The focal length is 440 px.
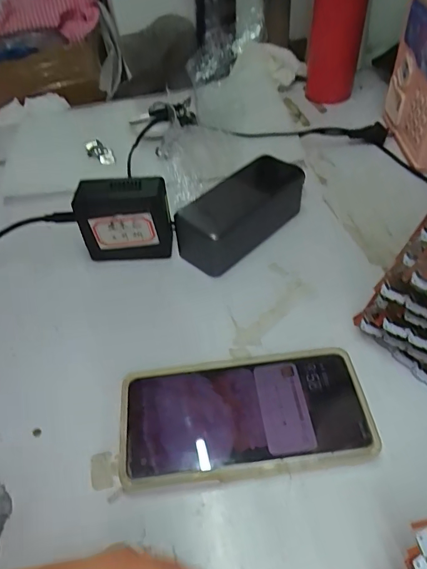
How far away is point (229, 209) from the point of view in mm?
377

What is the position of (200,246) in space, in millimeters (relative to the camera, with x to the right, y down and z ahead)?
(-11, -33, 384)

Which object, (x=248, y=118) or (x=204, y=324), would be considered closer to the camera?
(x=204, y=324)

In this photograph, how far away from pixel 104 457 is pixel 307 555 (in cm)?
13.9

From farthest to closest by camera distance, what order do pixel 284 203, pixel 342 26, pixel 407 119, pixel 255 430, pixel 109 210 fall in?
pixel 342 26 > pixel 407 119 > pixel 284 203 > pixel 109 210 > pixel 255 430

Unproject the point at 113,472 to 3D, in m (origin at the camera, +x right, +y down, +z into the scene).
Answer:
(-0.065, 0.123, 0.287)

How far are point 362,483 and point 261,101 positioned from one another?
0.513 metres

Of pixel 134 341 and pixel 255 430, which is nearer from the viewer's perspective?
pixel 255 430

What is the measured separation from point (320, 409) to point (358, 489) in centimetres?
5.3

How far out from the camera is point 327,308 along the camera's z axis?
373mm

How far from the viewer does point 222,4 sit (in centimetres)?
62.8

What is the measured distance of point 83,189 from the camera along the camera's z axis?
1.253 feet

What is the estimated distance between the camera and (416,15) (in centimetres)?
46.4

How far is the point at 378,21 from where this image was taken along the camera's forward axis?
68.2 centimetres

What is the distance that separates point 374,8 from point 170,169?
44.3 cm

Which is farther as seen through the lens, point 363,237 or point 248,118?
point 248,118

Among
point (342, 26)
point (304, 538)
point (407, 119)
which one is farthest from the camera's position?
point (342, 26)

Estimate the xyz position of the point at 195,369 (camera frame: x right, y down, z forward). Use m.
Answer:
(-0.013, 0.063, 0.326)

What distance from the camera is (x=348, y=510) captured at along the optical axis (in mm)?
265

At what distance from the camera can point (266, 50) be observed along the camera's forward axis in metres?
0.618

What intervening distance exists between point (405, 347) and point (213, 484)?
0.168 metres

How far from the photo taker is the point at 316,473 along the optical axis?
27.8cm

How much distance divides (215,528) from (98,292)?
0.242 meters
